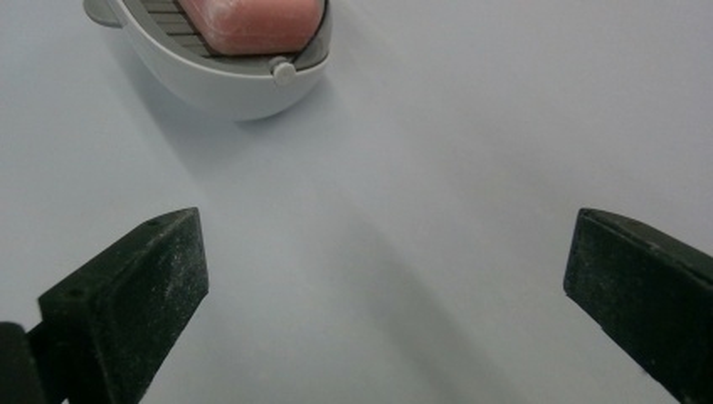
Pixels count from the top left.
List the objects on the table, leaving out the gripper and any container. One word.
Soap
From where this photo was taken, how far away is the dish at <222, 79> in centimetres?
Maybe 13.7 centimetres.
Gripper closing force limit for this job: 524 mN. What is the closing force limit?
The closing force limit is 524 mN.
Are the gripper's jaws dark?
Yes, they're dark.
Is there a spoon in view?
No, there isn't one.
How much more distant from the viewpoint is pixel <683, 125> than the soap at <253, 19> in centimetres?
Around 4.4 centimetres, I think.
